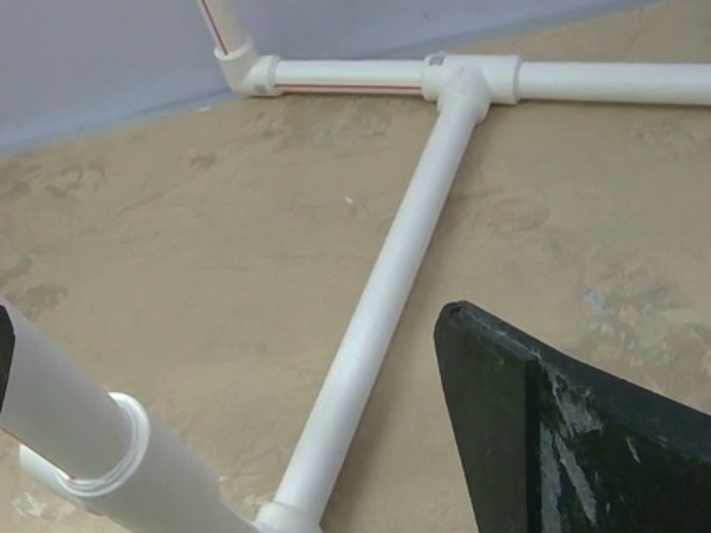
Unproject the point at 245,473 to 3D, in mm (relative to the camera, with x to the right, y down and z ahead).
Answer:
(-61, 114, 401)

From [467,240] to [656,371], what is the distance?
0.129 metres

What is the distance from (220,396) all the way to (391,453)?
0.109 metres

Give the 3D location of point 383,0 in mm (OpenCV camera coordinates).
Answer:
(21, -217, 597)

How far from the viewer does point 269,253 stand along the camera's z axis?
1.624ft

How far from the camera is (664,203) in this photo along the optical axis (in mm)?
455

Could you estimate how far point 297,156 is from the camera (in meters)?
0.548

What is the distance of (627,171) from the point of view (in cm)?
47.5

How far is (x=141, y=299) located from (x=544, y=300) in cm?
26.1

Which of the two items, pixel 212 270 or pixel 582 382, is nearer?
pixel 582 382

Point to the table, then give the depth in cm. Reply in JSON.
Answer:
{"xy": [212, 280], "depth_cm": 49.1}

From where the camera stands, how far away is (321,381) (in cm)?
42.6

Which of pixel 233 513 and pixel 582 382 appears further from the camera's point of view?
pixel 233 513

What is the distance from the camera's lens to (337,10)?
1.971 ft

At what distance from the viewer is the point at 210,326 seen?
46.9 centimetres

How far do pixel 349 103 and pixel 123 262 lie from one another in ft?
0.705

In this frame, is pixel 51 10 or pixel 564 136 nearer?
pixel 564 136

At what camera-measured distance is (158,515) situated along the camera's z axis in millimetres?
228
